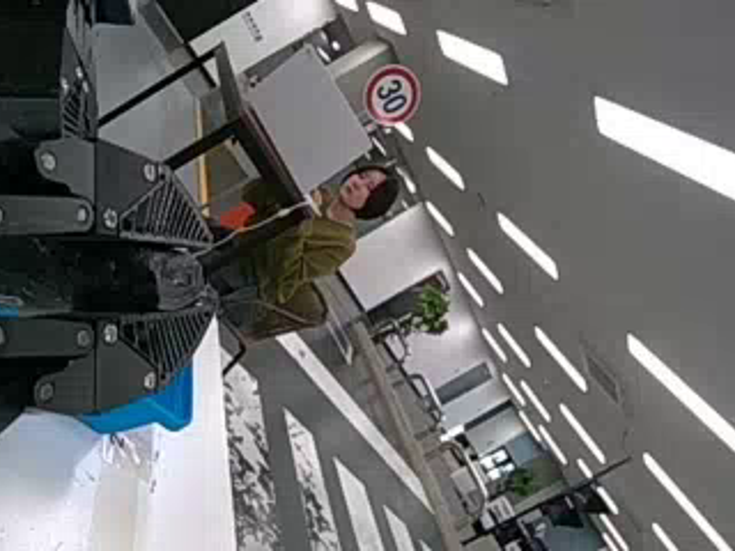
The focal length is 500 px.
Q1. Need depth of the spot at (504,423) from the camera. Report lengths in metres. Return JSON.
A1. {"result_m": 7.61}

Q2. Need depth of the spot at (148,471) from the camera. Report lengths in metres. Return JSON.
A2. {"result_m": 0.49}

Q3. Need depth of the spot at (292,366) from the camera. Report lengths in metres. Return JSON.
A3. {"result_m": 4.05}

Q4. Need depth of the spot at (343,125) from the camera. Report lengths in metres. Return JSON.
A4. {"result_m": 1.36}

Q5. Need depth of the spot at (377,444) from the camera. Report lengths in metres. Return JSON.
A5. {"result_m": 5.44}

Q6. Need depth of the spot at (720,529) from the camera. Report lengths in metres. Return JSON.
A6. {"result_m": 4.71}

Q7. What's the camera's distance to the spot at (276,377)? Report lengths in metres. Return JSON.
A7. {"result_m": 3.50}

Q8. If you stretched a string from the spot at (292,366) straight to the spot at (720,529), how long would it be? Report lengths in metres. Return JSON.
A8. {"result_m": 4.34}

